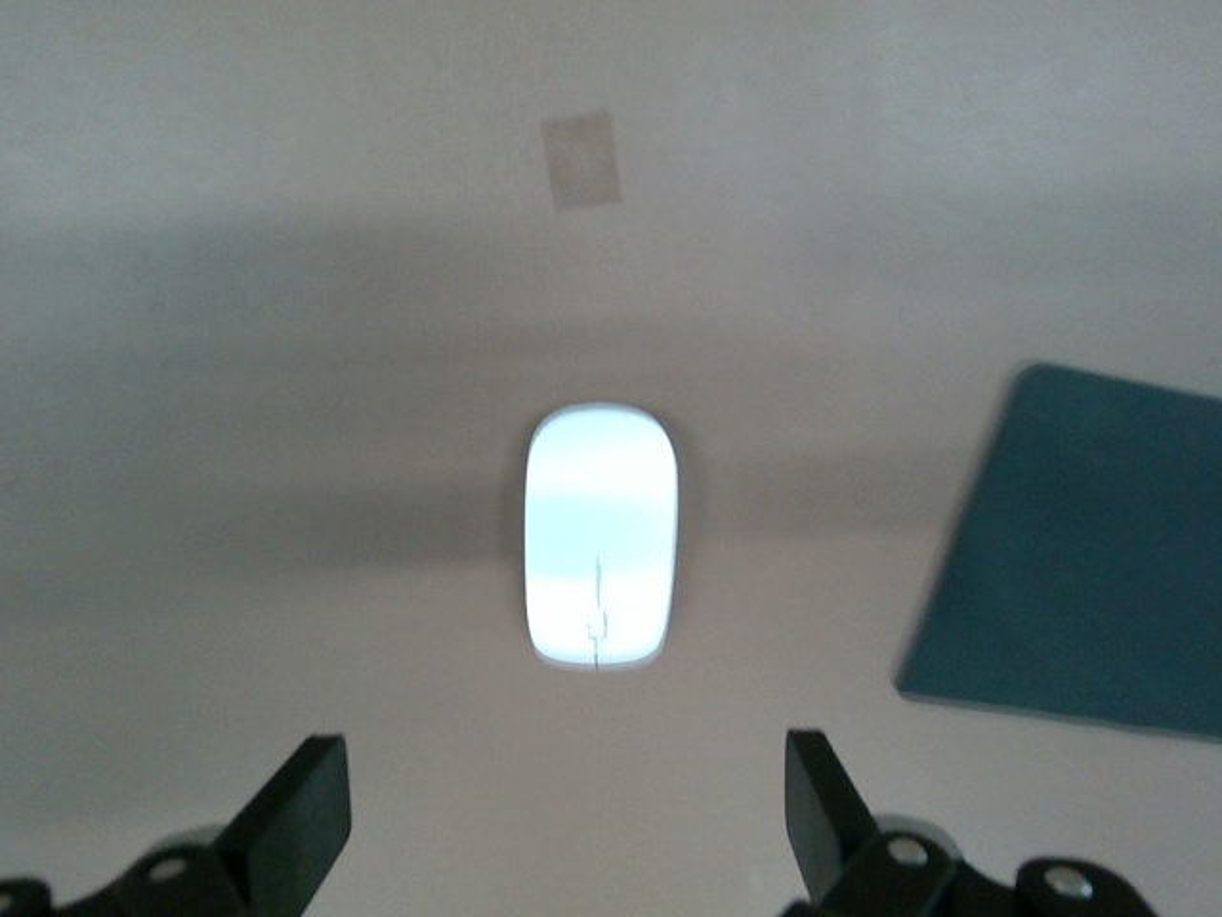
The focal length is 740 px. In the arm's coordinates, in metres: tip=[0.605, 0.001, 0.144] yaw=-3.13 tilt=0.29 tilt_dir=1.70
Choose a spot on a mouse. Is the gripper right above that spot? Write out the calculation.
Mouse: pixel (600, 539)
Spot straight below the gripper: (576, 499)
Gap right in the image: about 0.009 m
Gap up in the image: about -0.017 m
Image right, in the arm's axes = (cos(yaw), sin(yaw)) = (cos(-3.13), sin(-3.13)) = (-1.000, -0.012)
Image up, in the arm's axes = (-sin(yaw), cos(yaw)) = (0.012, -1.000)
Move = gap right * image right + gap up * image up = 0.009 * (-1.000, -0.012) + (-0.017) * (0.012, -1.000) = (-0.009, 0.017) m
Goal = tip + move = (0.605, 0.001) + (-0.009, 0.017) = (0.596, 0.018) m
Distance to move = sqrt((-0.009)^2 + 0.017^2) = 0.019 m
Lined up (within 0.02 m)? 0.019 < 0.02, so yes
